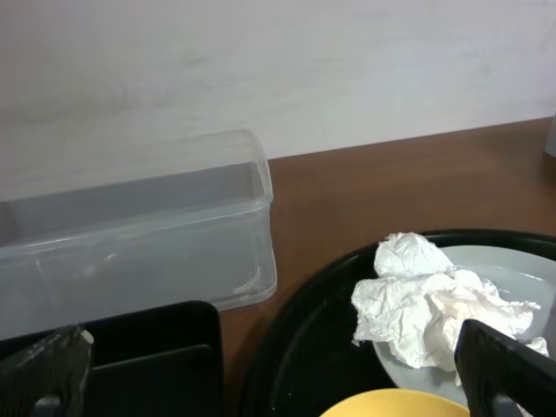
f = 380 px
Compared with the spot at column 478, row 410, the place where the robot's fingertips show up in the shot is higher.
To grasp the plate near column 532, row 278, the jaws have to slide right.
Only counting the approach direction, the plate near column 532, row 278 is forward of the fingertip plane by 7.3 inches.
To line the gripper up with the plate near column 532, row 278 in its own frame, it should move 8.4 inches to the right and 4.6 inches down.
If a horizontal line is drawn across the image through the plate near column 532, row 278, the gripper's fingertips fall below it.
